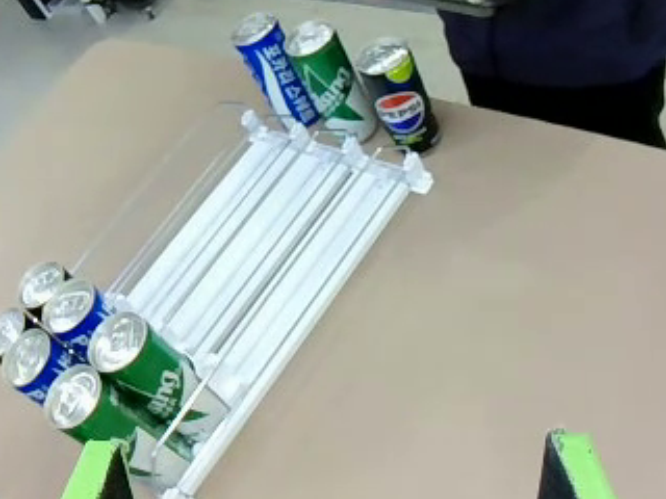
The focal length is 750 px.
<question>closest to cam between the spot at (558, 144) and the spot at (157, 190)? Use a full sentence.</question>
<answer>For the spot at (558, 144) versus the spot at (157, 190), closer to the camera is the spot at (558, 144).</answer>
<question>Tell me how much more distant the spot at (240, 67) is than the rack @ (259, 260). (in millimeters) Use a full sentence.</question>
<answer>With the rack @ (259, 260) set to zero depth, the spot at (240, 67) sits at 223 mm.</answer>
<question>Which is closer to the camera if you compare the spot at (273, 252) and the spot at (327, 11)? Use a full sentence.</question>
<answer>Comparing the spot at (273, 252) with the spot at (327, 11), the nearer to the camera is the spot at (273, 252).</answer>
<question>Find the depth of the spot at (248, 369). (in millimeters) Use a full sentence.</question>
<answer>The spot at (248, 369) has a depth from the camera of 655 mm.</answer>
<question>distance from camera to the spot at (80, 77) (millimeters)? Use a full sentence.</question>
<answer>The z-distance from the camera to the spot at (80, 77) is 1120 mm.</answer>
